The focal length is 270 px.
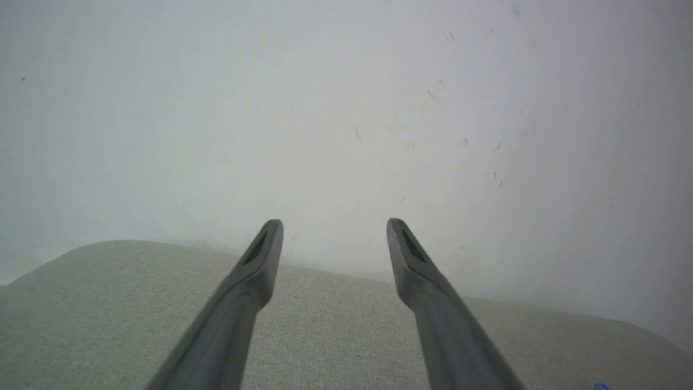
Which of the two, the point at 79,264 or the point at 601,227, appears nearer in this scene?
the point at 79,264

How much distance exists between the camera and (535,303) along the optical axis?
0.610 meters

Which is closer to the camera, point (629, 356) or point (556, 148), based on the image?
point (629, 356)

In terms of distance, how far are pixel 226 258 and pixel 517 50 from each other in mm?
607

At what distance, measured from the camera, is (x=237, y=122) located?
0.491 meters

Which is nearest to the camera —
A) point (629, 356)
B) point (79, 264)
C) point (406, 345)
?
point (406, 345)

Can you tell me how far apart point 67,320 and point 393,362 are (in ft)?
1.111

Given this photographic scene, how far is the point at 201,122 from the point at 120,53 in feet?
0.579

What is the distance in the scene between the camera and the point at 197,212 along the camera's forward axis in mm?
546

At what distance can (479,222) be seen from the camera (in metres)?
0.550

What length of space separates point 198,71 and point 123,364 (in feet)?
1.433

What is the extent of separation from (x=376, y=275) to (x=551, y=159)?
41.9 centimetres

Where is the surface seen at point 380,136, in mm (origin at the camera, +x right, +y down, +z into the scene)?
(64, -96, 499)

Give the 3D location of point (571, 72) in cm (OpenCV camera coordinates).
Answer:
(40.4, -20.8, 46.7)

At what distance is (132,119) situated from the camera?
48.8 centimetres

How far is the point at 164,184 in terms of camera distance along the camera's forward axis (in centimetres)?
52.7

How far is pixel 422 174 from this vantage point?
519 millimetres

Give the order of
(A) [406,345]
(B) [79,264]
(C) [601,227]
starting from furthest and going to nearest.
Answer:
(C) [601,227] > (B) [79,264] > (A) [406,345]

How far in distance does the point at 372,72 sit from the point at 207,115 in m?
0.306

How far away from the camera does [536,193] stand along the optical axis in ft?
1.739

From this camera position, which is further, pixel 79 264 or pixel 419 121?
pixel 419 121

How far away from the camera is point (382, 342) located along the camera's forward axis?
313 millimetres

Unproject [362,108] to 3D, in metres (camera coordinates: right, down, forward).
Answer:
(0.030, -0.144, 0.484)
